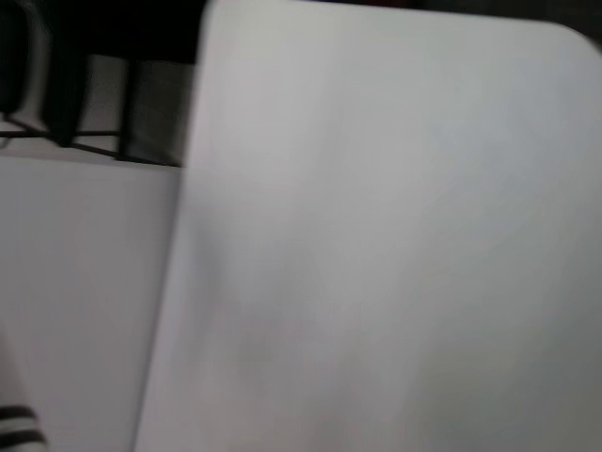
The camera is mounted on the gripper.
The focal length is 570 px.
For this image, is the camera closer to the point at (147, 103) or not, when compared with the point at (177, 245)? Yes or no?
No.

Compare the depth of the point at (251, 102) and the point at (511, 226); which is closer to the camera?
The point at (511, 226).

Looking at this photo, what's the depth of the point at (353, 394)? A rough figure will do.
Approximately 17 in.

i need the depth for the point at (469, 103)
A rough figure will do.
Approximately 14 in.

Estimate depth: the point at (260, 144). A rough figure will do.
Approximately 21 in.

